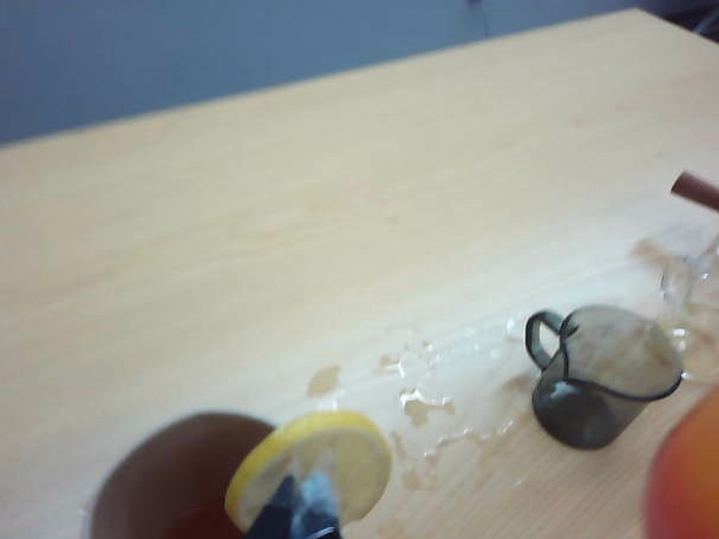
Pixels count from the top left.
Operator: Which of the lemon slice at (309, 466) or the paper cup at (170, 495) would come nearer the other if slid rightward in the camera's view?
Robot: The paper cup.
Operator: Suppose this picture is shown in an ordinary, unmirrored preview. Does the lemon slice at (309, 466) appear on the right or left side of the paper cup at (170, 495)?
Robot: Right.
